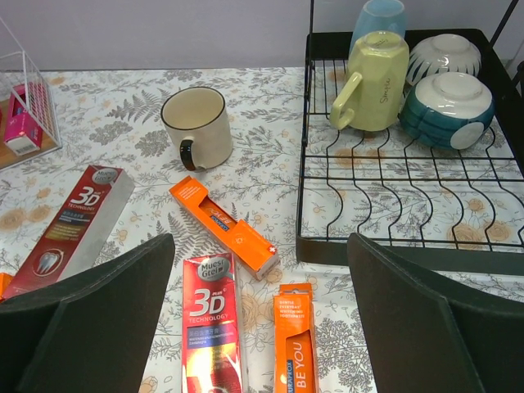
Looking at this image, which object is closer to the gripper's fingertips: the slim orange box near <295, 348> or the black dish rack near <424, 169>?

The slim orange box.

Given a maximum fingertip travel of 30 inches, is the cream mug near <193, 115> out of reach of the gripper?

No.

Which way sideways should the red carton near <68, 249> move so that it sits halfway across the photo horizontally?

Right.

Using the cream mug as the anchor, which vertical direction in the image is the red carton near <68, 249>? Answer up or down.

Down.

